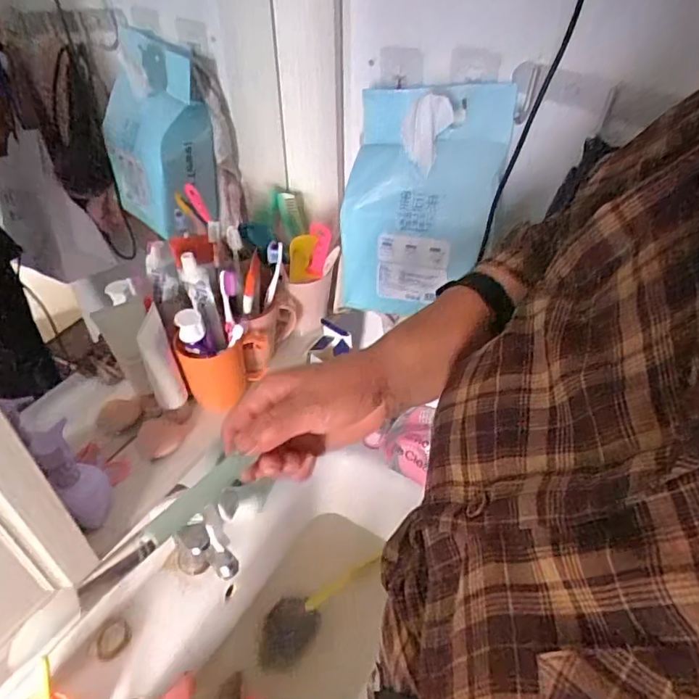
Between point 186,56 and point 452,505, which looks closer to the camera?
point 452,505

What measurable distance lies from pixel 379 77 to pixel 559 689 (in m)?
0.652

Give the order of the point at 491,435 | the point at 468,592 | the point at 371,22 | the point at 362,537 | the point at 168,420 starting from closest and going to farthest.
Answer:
the point at 468,592, the point at 491,435, the point at 371,22, the point at 168,420, the point at 362,537

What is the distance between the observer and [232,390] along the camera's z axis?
109.5 cm

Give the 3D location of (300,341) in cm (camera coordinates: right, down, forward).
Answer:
(-7.7, -1.2, 85.1)

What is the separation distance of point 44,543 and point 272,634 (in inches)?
19.49

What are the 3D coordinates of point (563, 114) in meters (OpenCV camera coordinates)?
(0.216, -0.236, 0.542)

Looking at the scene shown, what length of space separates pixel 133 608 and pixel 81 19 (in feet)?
2.945

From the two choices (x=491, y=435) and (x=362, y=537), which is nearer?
(x=491, y=435)

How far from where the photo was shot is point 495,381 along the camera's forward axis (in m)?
0.280

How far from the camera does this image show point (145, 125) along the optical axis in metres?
0.798

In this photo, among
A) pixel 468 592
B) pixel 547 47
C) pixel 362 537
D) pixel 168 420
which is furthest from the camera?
pixel 362 537

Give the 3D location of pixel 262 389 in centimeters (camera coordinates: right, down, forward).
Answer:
(-5.5, 2.6, 34.2)

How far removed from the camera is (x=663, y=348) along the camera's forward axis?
213 millimetres

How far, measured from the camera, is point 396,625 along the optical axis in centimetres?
36.1

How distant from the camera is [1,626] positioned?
0.487m

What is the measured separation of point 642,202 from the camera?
0.266m

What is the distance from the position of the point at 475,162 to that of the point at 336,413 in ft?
1.321

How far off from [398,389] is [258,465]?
0.105 meters

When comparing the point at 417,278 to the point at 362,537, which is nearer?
the point at 417,278

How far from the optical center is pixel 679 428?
0.188 metres

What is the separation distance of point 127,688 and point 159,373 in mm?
441

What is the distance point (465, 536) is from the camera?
247 millimetres
